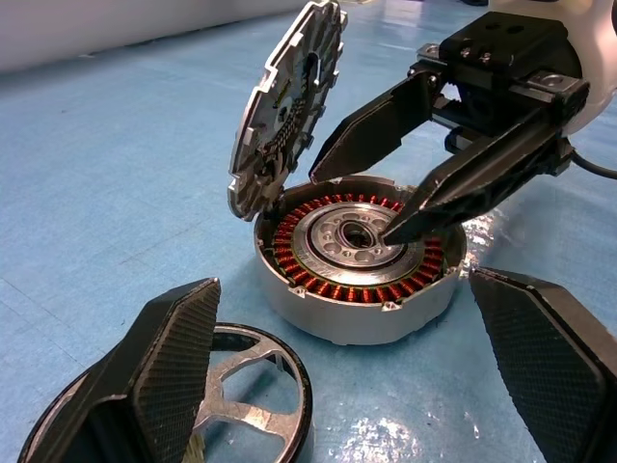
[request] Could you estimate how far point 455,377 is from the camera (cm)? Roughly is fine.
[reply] Roughly 14 centimeters.
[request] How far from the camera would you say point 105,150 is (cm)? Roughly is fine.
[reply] The depth is 30 centimeters.
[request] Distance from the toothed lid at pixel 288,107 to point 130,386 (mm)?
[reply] Estimated: 116 millimeters.
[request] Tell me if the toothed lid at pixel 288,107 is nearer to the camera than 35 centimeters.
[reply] Yep
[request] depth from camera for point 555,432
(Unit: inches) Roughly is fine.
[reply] I'd estimate 3 inches.
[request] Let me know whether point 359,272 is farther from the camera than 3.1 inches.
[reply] Yep
